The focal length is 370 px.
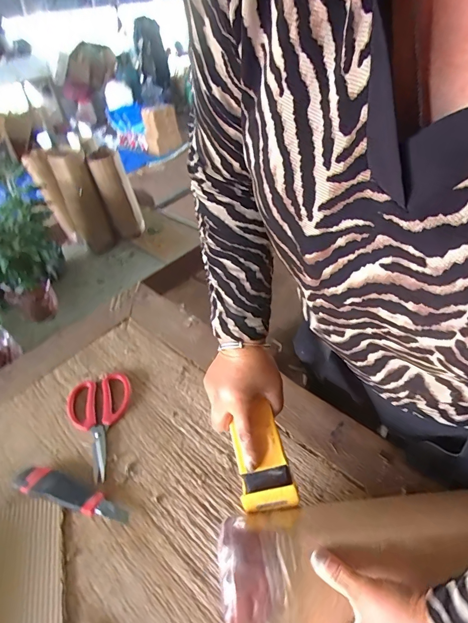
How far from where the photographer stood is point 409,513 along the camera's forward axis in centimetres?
40.5

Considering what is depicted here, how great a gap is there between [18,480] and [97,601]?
206mm

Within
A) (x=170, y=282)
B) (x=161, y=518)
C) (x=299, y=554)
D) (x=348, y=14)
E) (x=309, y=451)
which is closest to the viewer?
(x=348, y=14)

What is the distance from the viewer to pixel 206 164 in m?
0.371

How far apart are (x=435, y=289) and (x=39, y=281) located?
1.160m

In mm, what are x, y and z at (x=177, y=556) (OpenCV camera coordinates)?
(-73, 314, 470)

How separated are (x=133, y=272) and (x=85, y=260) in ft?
0.620

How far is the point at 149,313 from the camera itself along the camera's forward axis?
0.799m

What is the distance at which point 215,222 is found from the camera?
412 millimetres

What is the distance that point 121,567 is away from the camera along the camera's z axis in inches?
18.36

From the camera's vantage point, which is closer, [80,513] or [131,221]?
[80,513]

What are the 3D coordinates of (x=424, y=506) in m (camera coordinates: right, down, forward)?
(0.213, 0.219, 0.412)

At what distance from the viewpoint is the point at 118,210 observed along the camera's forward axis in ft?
4.340

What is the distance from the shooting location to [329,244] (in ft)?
0.754

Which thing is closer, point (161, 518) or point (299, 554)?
point (299, 554)

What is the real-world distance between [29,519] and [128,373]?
0.262 m

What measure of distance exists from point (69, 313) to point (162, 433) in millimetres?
736

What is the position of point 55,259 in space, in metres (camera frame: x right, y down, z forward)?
(-0.562, -0.164, 1.160)

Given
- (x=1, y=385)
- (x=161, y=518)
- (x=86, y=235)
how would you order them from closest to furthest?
(x=161, y=518)
(x=1, y=385)
(x=86, y=235)

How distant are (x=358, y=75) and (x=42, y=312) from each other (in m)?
1.192

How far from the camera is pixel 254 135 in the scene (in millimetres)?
237

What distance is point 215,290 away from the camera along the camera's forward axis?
0.440 m

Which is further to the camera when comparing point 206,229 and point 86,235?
point 86,235
